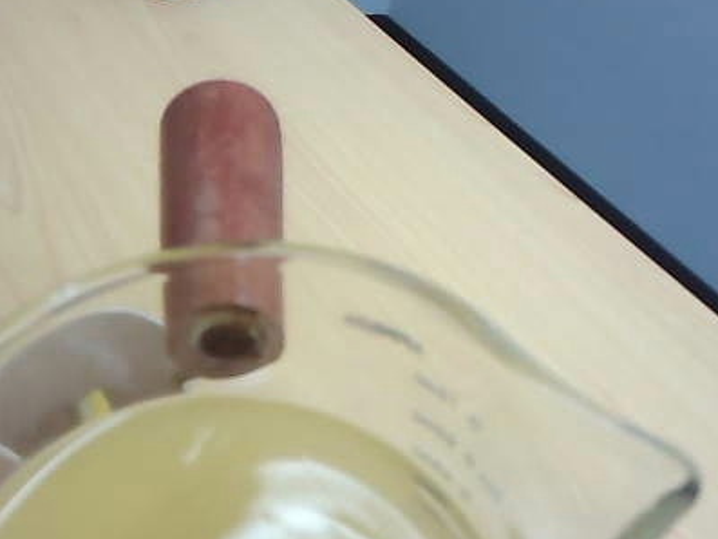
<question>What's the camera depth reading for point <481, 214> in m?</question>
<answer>0.583 meters</answer>
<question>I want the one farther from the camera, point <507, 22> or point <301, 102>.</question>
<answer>Point <507, 22></answer>
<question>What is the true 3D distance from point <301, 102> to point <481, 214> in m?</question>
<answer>0.173 meters</answer>
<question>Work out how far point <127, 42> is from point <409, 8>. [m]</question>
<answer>2.139 meters</answer>
